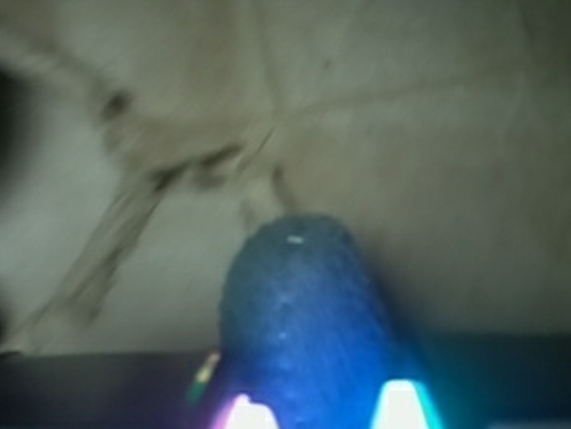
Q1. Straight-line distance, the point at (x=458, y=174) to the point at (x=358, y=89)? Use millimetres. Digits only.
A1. 19

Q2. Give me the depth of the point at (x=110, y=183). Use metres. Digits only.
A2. 0.092

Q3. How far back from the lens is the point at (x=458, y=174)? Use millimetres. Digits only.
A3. 92

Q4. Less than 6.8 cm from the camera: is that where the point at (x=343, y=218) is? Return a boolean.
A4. False

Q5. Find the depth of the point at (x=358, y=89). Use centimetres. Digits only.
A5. 9.2

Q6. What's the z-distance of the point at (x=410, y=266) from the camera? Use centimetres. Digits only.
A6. 9.1

